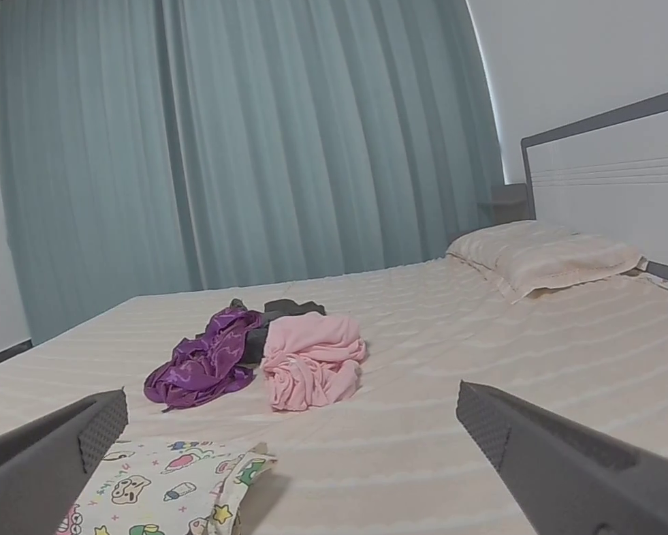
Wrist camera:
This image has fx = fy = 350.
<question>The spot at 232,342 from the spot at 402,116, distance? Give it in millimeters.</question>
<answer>They're about 1475 mm apart.</answer>
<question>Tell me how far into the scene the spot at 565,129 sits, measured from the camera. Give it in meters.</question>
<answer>Around 1.103 m.</answer>
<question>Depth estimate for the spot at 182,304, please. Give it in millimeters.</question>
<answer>Roughly 1402 mm.</answer>
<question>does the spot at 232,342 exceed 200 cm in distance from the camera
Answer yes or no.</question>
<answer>No</answer>
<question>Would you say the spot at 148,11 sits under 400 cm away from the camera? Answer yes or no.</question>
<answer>Yes</answer>
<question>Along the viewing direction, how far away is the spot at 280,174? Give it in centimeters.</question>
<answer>The depth is 179.3 cm.</answer>
